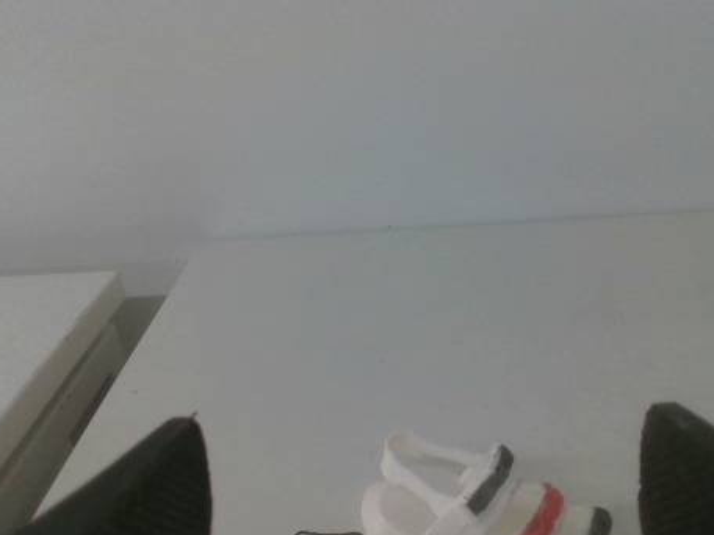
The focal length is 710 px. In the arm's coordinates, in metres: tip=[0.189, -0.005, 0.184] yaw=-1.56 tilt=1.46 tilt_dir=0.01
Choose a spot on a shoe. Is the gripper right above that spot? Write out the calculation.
Shoe: pixel (487, 509)
Spot straight below the gripper: below the picture
Offset right in the picture ≈ 0.024 m
Offset up in the picture ≈ 0.118 m
Picture right, in the arm's axes = (cos(yaw), sin(yaw)) = (cos(-1.56), sin(-1.56)) = (0.011, -1.000)
Picture up, in the arm's axes = (-sin(yaw), cos(yaw)) = (1.000, 0.011)
Move = offset right × picture right + offset up × picture up = 0.024 × (0.011, -1.000) + 0.118 × (1.000, 0.011) = (0.118, -0.023) m
Goal = tip + move = (0.189, -0.005) + (0.118, -0.023) = (0.307, -0.028) m
Distance to move = √(0.118² + (-0.023)²) = 0.120 m
Lined up (within 0.02 m)? 0.120 ≥ 0.02, so no
